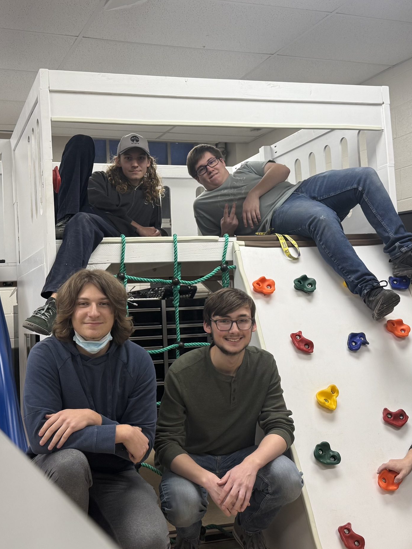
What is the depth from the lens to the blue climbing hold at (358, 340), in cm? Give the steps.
Edges: (347, 342), (368, 342)
Real span across the line of sight ≈ 8.2 cm
Span in pixels = 368 - 347 = 21 px
Focal length ≈ 640 px
Depth = focal length · real span / span in pixels = 640 · 8.2 / 21 = 249.9 cm
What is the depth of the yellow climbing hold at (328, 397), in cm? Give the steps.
Edges: (331, 384), (331, 410)
Real span across the line of sight ≈ 9.4 cm
Span in pixels = 410 - 384 = 26 px
Depth = focal length · real span / span in pixels = 640 · 9.4 / 26 = 231.4 cm
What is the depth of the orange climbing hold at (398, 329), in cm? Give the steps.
Edges: (385, 328), (410, 328)
Real span across the line of sight ≈ 9.9 cm
Span in pixels = 410 - 385 = 25 px
Depth = focal length · real span / span in pixels = 640 · 9.9 / 25 = 253.4 cm
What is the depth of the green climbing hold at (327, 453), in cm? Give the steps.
Edges: (313, 454), (340, 454)
Real span across the line of sight ≈ 8.9 cm
Span in pixels = 340 - 313 = 27 px
Depth = focal length · real span / span in pixels = 640 · 8.9 / 27 = 211.0 cm
